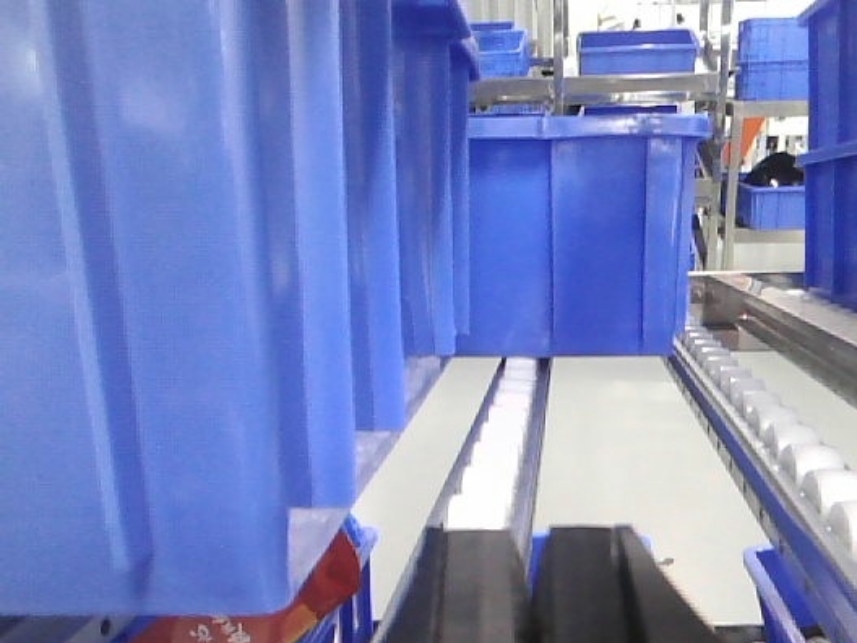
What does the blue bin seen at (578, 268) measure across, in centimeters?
16.0 centimeters.

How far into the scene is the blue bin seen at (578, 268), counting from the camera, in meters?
0.584 meters.

